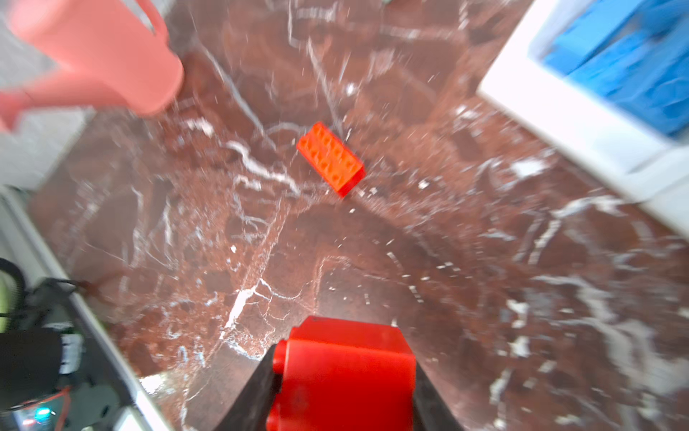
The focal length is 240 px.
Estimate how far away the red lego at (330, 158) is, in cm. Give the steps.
Physical size ≈ 3.1 cm
Edge pixels: (318, 171), (344, 146)
Size in pixels = √((344 − 318)² + (171 − 146)²) = 36 px
Distance = focal length × physical size / size in pixels = 240 × 3.1 / 36 = 20.7 cm
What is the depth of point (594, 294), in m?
0.16
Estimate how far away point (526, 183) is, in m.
0.19
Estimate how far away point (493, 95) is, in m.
0.18
